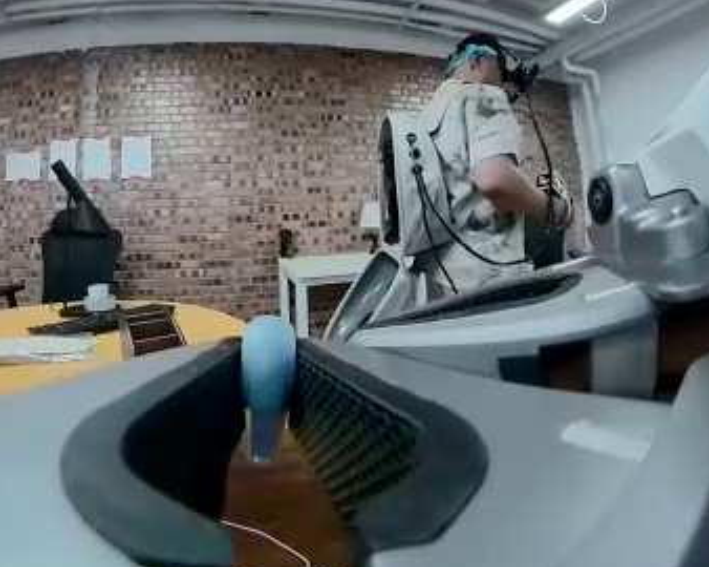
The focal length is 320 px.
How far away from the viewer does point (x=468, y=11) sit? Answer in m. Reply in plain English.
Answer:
Measured from the camera, point (x=468, y=11) is 1.951 m away.
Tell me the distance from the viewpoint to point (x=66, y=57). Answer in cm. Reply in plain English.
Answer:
Seen from the camera, point (x=66, y=57) lies at a depth of 124.7 cm.
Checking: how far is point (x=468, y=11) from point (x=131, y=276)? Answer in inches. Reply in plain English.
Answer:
The vector from point (x=468, y=11) to point (x=131, y=276) has a length of 128.8 in.
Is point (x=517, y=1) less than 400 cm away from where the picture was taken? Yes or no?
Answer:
Yes
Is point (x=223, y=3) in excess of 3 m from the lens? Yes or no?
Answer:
No
